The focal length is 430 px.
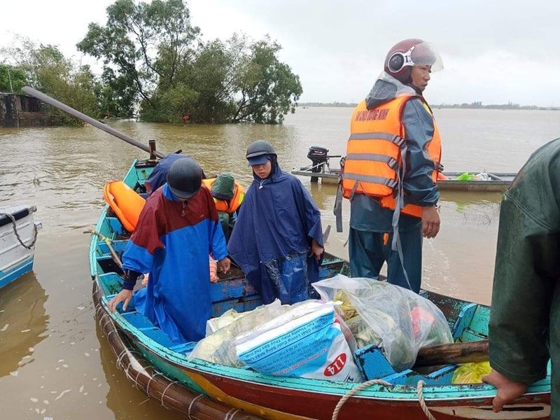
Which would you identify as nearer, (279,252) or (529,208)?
(529,208)

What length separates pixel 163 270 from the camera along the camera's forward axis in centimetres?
316

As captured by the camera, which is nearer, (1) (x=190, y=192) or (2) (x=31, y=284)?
(1) (x=190, y=192)

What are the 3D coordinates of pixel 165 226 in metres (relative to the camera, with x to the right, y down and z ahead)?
(-0.81, 0.12, 3.05)

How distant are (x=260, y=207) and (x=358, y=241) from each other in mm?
808

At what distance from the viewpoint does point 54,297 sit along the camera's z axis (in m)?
5.26

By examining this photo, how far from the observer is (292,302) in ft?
11.6

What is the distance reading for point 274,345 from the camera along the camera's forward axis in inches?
81.2

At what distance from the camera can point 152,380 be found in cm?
298

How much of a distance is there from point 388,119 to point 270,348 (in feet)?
5.53

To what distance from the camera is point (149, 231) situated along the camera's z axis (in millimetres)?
2963

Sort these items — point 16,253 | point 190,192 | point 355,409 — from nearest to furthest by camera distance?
point 355,409 < point 190,192 < point 16,253

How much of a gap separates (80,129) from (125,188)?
24423 millimetres

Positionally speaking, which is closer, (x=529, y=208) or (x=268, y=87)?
(x=529, y=208)

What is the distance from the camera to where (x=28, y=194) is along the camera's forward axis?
34.4 ft

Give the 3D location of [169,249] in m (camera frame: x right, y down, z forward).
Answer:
(-0.80, 0.28, 3.11)

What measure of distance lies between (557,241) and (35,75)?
36.6 metres

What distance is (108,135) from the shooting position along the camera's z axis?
950 inches

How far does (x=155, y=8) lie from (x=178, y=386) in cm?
3639

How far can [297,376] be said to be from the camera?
7.30ft

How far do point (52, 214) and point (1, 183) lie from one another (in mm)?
4210

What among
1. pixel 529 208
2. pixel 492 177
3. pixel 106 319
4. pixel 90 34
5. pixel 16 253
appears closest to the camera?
pixel 529 208

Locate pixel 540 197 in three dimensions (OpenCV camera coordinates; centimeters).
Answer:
(65, -3, 108)
